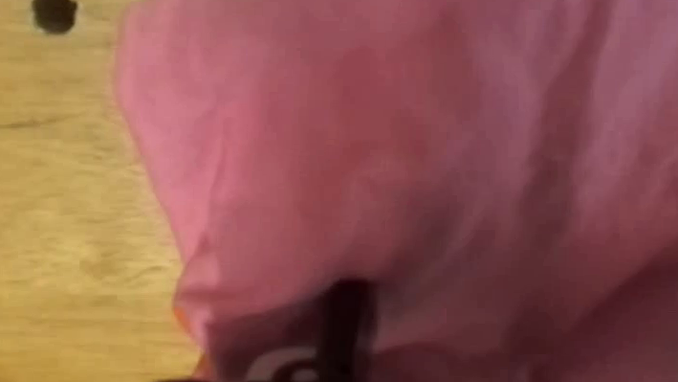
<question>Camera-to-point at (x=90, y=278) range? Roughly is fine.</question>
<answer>I'd estimate 183 mm.</answer>
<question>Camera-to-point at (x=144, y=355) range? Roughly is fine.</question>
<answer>I'd estimate 188 mm.</answer>
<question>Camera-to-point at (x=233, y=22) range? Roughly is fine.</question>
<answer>I'd estimate 150 mm.</answer>
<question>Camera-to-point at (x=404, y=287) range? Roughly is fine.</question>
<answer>I'd estimate 162 mm.</answer>
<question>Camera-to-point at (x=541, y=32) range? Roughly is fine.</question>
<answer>I'd estimate 146 mm.</answer>
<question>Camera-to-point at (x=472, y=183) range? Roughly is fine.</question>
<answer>I'd estimate 154 mm.</answer>
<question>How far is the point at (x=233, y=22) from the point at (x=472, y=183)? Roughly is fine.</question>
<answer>Estimated: 61 mm.</answer>
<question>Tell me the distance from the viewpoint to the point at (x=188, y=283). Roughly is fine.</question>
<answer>163 mm.</answer>
